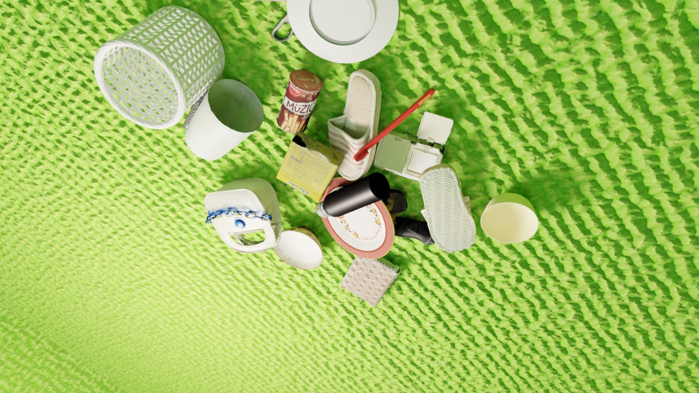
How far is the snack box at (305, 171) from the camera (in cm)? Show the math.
Edge pixels: (321, 142), (296, 188)
Physical size across the view ~ 11.9 cm
Size in the image = sqrt((321 - 296)**2 + (188 - 142)**2) = 52 px
Focal length ~ 500 px
Depth = focal length * physical size / size in the image = 500 * 11.9 / 52 = 114.4 cm
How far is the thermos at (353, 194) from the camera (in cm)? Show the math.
Edge pixels: (316, 211), (389, 183)
Physical size across the view ~ 18.1 cm
Size in the image = sqrt((389 - 316)**2 + (211 - 183)**2) = 78 px
Depth = focal length * physical size / size in the image = 500 * 18.1 / 78 = 116.0 cm
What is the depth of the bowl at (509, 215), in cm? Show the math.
Edge pixels: (480, 219), (538, 219)
Physical size across the view ~ 12.8 cm
Size in the image = 538 - 480 = 58 px
Depth = focal length * physical size / size in the image = 500 * 12.8 / 58 = 110.3 cm
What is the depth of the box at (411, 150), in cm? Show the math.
Edge pixels: (428, 111), (407, 178)
Physical size across the view ~ 14.6 cm
Size in the image = sqrt((428 - 407)**2 + (178 - 111)**2) = 70 px
Depth = focal length * physical size / size in the image = 500 * 14.6 / 70 = 104.3 cm
